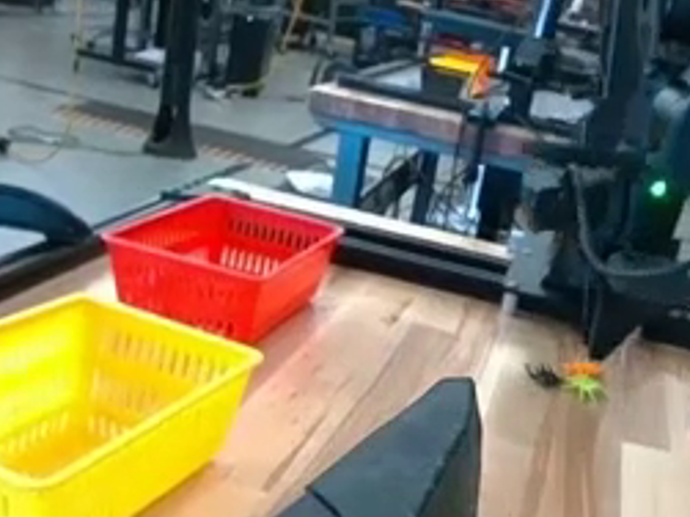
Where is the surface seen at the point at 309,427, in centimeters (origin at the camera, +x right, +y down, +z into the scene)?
(-1.8, 9.6, 52.0)

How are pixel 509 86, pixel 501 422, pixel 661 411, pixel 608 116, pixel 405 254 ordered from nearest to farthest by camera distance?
pixel 501 422, pixel 661 411, pixel 608 116, pixel 405 254, pixel 509 86

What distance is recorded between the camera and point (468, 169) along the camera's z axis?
1.84 m

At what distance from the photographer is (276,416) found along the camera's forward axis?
525mm

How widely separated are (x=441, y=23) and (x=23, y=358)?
7.830ft

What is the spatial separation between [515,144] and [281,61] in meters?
3.76

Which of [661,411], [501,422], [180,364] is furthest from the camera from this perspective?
[661,411]

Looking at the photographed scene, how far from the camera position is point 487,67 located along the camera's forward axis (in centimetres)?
222.5

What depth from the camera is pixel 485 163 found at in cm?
183.2

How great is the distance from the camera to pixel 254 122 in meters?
4.99

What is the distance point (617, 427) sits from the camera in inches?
22.31

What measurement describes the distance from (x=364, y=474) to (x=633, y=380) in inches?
24.13

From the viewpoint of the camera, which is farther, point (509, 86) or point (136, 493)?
point (509, 86)

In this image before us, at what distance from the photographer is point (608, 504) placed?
47.5 centimetres

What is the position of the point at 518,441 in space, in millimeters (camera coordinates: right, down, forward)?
(106, 112, 534)

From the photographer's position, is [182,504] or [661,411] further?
[661,411]

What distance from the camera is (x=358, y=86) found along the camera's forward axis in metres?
1.92

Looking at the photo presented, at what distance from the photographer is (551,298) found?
74.3 cm

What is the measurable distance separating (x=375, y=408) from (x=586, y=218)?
18.8 centimetres

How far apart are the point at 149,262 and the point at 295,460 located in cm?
17.9

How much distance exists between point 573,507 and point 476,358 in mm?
187

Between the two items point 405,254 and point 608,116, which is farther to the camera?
point 405,254

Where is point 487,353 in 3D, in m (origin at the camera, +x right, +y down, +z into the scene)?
(0.107, 0.071, 0.656)
